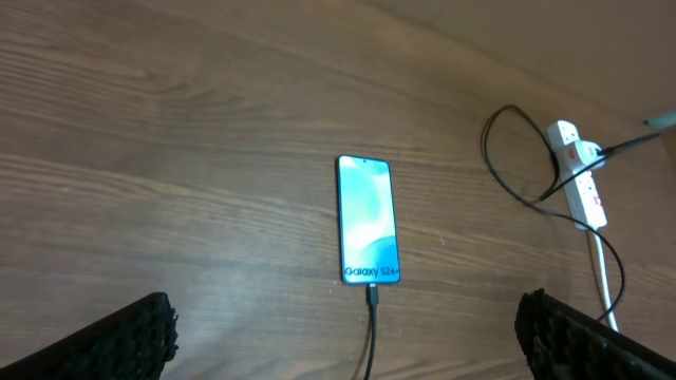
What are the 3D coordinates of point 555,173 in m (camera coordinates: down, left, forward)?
(-0.032, -0.399, 0.629)

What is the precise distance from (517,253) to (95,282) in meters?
0.532

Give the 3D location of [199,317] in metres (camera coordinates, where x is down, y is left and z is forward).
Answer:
(0.118, 0.130, 0.318)

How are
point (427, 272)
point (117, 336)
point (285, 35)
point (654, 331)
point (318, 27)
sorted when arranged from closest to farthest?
point (117, 336) → point (427, 272) → point (285, 35) → point (318, 27) → point (654, 331)

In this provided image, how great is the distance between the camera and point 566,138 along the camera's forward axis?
63.0 cm

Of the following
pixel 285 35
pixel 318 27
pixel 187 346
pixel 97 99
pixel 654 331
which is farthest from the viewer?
pixel 654 331

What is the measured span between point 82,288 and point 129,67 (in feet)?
0.756

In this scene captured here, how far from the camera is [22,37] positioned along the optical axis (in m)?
0.333

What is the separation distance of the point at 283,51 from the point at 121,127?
0.223 meters

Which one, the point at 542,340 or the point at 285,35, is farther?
the point at 285,35

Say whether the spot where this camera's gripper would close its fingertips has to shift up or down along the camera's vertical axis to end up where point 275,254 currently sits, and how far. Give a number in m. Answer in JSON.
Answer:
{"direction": "down", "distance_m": 0.035}

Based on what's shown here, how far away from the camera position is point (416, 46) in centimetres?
58.0

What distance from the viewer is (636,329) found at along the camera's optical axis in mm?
580

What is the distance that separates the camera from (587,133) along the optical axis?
72.9 cm

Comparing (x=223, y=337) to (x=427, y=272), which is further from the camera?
(x=427, y=272)

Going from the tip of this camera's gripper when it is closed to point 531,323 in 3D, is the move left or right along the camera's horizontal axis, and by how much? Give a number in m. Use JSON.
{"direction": "right", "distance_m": 0.048}

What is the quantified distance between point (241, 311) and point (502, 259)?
37.6 cm

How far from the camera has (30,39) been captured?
33.5 centimetres

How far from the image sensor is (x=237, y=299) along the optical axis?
336 mm

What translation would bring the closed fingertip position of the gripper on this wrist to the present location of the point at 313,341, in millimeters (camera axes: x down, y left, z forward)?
(122, 25, 258)

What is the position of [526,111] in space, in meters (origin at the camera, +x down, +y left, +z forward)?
(-0.153, -0.362, 0.657)

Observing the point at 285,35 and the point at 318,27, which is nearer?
the point at 285,35

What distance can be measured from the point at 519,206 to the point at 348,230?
1.062 feet

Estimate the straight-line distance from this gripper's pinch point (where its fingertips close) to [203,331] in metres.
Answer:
0.270

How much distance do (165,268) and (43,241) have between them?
0.098 metres

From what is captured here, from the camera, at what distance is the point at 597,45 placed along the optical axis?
25.18 inches

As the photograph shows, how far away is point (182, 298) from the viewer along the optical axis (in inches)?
12.47
